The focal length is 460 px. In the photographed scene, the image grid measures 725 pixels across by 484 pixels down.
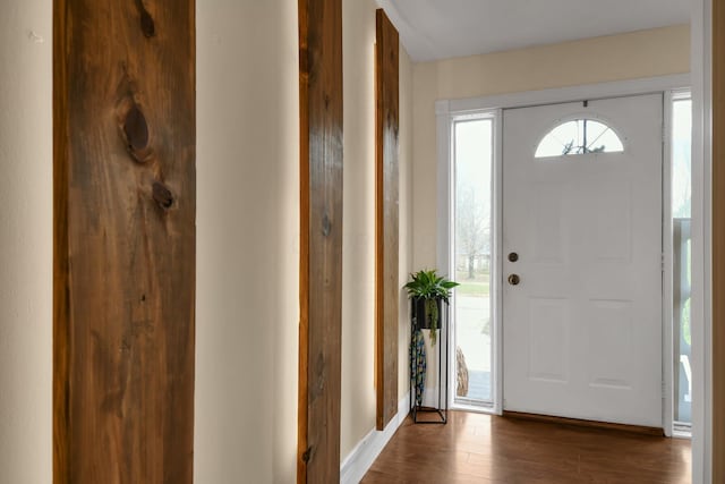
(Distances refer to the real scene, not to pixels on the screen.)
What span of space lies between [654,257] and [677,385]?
2.66 ft

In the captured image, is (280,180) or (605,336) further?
(605,336)

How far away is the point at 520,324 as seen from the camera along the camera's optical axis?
10.0 feet

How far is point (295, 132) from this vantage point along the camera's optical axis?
1666mm

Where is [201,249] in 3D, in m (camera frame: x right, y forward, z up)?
(-0.42, 1.20, -0.02)

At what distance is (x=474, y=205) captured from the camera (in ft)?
10.5

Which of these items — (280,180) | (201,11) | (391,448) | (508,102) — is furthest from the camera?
(508,102)

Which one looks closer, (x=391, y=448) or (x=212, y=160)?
(x=212, y=160)

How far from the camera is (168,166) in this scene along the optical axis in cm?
101

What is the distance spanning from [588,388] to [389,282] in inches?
59.1

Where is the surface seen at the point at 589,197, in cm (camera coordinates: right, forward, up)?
(144, 289, 28)

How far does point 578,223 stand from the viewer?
9.57 feet

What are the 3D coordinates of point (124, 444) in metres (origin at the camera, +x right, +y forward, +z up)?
(-0.47, 0.90, -0.40)

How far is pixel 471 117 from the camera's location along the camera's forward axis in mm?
3188

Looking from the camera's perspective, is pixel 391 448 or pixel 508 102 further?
pixel 508 102

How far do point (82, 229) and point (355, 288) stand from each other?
153 centimetres

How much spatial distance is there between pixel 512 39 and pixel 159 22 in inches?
98.3

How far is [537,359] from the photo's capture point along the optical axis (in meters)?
3.02

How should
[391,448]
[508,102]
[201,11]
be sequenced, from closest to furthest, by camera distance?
[201,11], [391,448], [508,102]

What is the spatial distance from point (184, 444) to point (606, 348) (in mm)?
2668

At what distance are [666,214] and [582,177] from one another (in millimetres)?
517

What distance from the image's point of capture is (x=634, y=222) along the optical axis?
2799 mm

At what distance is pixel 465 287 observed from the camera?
324cm
